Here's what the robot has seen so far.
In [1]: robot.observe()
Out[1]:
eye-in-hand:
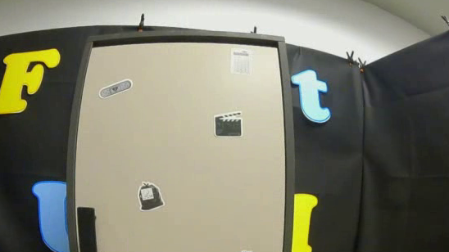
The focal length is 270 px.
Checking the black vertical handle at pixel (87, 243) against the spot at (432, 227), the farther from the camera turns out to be the spot at (432, 227).
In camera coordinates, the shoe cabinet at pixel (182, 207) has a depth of 0.406 metres.
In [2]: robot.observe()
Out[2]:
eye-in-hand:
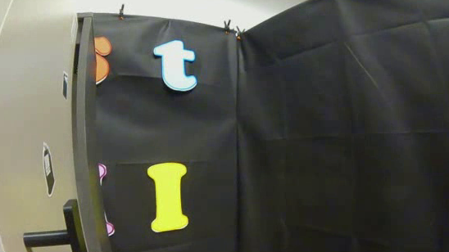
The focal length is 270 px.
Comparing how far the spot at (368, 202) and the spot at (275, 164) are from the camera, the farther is the spot at (275, 164).
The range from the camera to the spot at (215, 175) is 1.006 metres.
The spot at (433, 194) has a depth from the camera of 0.491 metres.
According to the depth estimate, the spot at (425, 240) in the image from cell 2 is 0.474 metres from the camera.
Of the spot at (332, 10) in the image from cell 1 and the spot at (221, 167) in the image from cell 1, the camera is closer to the spot at (221, 167) in the image from cell 1.
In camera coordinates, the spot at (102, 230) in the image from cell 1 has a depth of 0.379 metres.
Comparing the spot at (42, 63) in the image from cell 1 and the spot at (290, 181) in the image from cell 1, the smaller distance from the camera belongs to the spot at (290, 181) in the image from cell 1.
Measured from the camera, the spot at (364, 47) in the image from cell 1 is 1.265 metres away.
